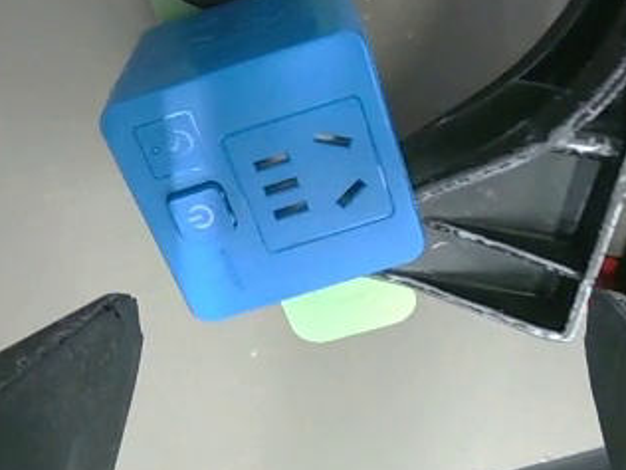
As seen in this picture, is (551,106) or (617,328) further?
(551,106)

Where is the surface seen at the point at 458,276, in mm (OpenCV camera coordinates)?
(46, 13, 241)

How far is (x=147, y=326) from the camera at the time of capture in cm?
28.0

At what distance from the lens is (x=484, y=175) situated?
21.4 centimetres

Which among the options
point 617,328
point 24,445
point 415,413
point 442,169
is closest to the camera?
point 24,445

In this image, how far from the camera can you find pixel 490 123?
0.239m

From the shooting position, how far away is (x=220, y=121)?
164 mm

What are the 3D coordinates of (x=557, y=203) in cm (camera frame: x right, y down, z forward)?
(7.1, -0.9, 22.0)

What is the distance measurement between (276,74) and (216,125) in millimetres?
17

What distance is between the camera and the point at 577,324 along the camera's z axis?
0.751ft

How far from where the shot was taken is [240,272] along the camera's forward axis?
18.0 cm

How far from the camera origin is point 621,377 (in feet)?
0.415

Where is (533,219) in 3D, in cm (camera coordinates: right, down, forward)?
(6.5, -0.5, 22.5)

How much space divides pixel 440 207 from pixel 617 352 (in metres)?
0.105

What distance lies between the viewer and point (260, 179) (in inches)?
6.67

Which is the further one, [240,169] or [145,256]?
[145,256]

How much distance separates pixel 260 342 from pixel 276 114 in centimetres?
15.2

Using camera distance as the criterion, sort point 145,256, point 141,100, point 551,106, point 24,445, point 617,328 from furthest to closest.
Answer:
point 145,256 > point 551,106 > point 141,100 > point 617,328 > point 24,445

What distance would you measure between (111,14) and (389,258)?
0.120 meters

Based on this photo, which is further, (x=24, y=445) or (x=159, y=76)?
(x=159, y=76)

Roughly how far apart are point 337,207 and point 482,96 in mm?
103

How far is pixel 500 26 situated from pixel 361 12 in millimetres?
57

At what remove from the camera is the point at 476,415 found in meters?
0.357
